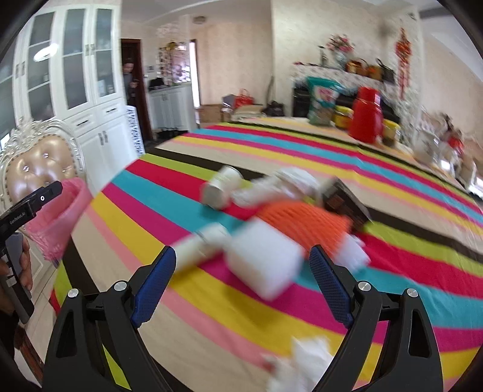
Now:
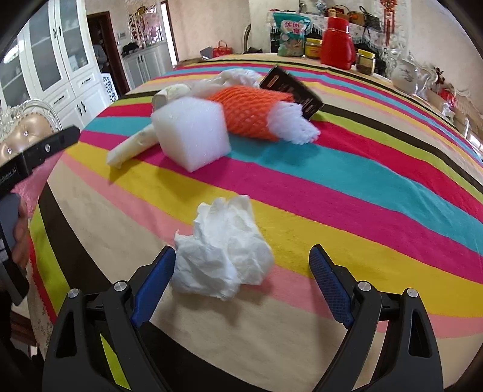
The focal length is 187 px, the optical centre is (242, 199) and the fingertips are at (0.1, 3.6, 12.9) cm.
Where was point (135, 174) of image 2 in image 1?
[198, 286]
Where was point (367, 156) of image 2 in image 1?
[398, 271]
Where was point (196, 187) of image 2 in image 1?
[270, 315]
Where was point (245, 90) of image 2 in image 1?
[314, 213]
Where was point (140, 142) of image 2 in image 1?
[202, 253]
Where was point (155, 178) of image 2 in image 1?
[225, 299]
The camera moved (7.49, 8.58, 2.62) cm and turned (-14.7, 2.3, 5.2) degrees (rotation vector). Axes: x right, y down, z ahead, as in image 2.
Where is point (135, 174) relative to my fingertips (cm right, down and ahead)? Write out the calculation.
Same point in image 1: (198, 286)
Lens distortion: too large to triangulate
Estimated depth ≈ 19.6 cm
Right of the camera ≈ -12.9 cm
Down from the camera ≈ -3.0 cm
From the fingertips = (right, down, depth) - fingertips = (-12.9, -3.0, 19.6) - (0.1, 3.6, 12.9) = (-13.0, -6.6, 6.7) cm
Between the fingers? no
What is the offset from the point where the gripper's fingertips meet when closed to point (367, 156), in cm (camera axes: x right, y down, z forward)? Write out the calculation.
Same point in image 1: (398, 271)
Lens distortion: too large to triangulate
Estimated depth ≈ 18.6 cm
Right of the camera ≈ 15.1 cm
Down from the camera ≈ -5.2 cm
From the fingertips = (right, down, depth) - fingertips = (15.1, -5.2, 18.6) - (0.1, 3.6, 12.9) = (15.0, -8.8, 5.7) cm
Between the fingers? no
